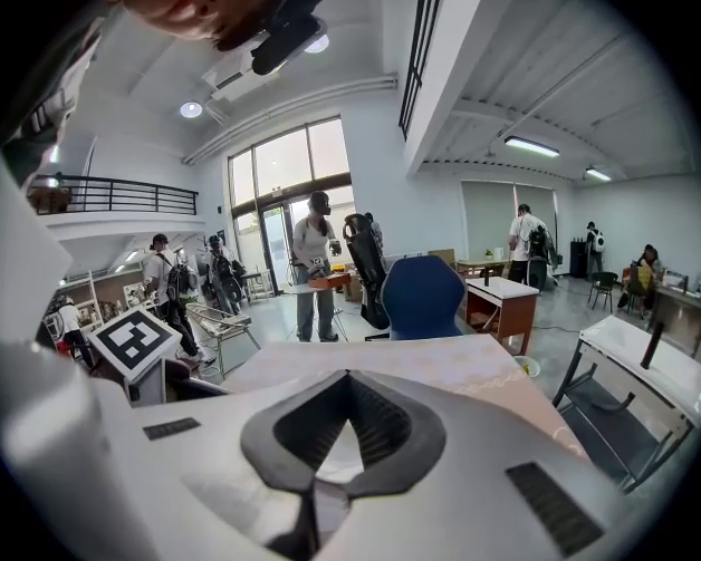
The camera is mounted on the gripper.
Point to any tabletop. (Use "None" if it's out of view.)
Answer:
(441, 368)
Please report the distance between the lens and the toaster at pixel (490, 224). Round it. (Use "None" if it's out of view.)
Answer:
None
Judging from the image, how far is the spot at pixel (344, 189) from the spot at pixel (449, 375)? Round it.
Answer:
As the crow flies, the spot at pixel (344, 189) to the spot at pixel (449, 375) is 13 feet.
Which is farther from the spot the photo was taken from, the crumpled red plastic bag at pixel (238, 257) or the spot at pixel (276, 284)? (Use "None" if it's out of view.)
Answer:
None
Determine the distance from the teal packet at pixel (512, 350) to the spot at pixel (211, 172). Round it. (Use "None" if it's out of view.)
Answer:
None
